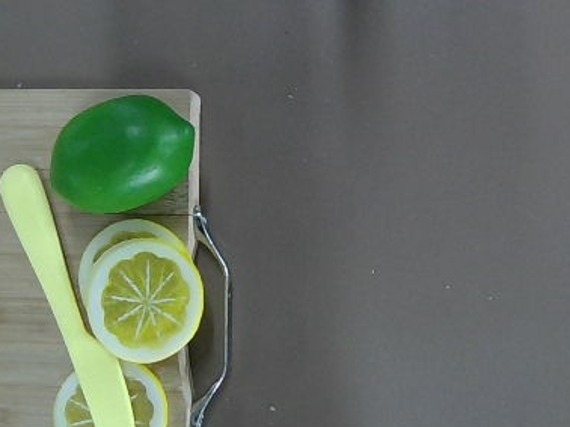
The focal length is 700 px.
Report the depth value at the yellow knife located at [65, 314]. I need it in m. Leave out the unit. 0.358
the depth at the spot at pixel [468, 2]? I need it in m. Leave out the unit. 0.356
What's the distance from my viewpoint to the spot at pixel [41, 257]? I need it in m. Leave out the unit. 0.360
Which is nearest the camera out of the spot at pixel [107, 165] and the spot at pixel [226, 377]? spot at pixel [107, 165]
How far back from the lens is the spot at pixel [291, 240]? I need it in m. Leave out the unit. 0.368
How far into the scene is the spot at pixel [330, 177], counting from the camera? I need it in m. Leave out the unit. 0.365
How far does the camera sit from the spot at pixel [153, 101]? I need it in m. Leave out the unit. 0.329
